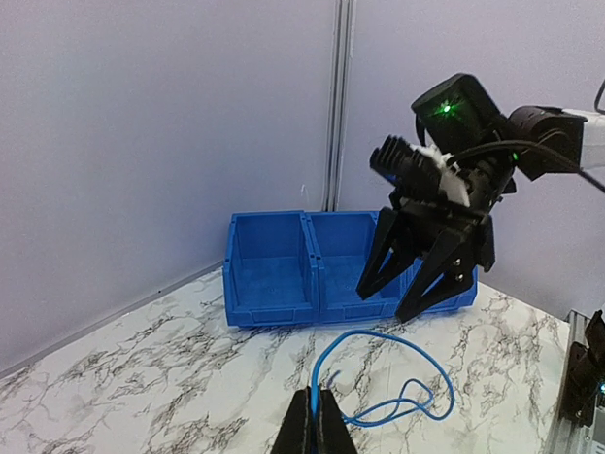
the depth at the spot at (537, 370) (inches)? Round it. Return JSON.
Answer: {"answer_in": 17}
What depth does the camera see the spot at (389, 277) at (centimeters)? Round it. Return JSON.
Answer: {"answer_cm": 28}
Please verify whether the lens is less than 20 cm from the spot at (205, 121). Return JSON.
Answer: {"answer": false}
